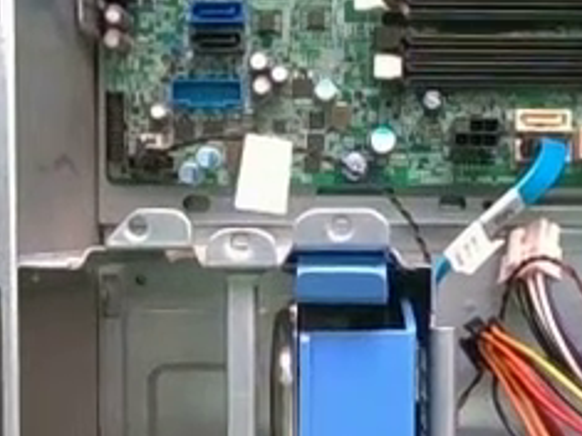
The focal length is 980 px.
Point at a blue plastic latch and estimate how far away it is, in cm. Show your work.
Position in the image: (328, 278)
Endpoints: (295, 279), (387, 279)
Apparent size = 387 - 295 = 92 px
Real size ≈ 1.6 cm
Distance from the camera = focal length * real size / apparent size = 980 * 1.6 / 92 = 17.0 cm
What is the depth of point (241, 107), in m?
0.315
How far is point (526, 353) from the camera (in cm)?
27.3
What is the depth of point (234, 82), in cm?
31.2
